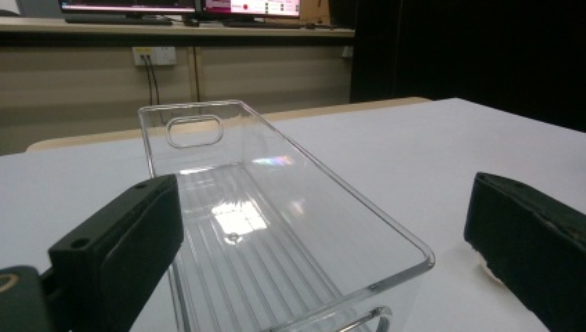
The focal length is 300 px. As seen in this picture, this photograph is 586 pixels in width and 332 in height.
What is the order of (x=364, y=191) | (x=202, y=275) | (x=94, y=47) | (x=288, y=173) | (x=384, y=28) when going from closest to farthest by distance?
(x=202, y=275), (x=288, y=173), (x=364, y=191), (x=94, y=47), (x=384, y=28)

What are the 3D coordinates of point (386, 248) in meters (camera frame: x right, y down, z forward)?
(0.046, 0.041, 0.149)

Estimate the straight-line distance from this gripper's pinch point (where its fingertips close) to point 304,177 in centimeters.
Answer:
10.2

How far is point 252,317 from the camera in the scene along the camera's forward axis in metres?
0.176

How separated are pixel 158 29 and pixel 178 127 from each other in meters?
1.192

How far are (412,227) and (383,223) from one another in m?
0.130

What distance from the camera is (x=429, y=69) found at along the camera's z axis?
1.280 meters

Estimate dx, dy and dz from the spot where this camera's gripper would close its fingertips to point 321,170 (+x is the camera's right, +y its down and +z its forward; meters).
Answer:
(0.008, -0.005, 0.076)

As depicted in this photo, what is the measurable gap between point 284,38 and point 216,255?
1.535 metres

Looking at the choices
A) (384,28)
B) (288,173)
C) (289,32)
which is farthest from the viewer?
(289,32)

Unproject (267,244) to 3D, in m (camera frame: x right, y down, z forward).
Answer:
(-0.020, 0.060, 0.231)

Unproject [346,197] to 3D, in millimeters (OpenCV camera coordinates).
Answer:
(30, 17, 171)

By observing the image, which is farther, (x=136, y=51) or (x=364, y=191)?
(x=136, y=51)

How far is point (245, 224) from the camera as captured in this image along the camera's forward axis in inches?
9.84

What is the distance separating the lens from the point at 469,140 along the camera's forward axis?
0.450 metres

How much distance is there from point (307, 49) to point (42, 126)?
1299mm

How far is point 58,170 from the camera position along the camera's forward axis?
310 mm

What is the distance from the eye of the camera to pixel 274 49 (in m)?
1.588

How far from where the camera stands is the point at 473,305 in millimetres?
191

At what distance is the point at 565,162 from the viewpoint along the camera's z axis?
0.396 meters

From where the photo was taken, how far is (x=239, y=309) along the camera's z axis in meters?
0.180

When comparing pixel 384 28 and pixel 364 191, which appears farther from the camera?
pixel 384 28

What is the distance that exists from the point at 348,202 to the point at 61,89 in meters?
1.453

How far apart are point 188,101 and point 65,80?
0.488m

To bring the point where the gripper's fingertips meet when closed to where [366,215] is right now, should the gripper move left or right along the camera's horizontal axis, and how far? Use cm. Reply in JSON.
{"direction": "right", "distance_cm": 2.9}

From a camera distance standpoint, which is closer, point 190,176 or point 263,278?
point 263,278

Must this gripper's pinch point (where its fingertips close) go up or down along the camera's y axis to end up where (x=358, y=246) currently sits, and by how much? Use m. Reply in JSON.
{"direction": "down", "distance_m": 0.039}
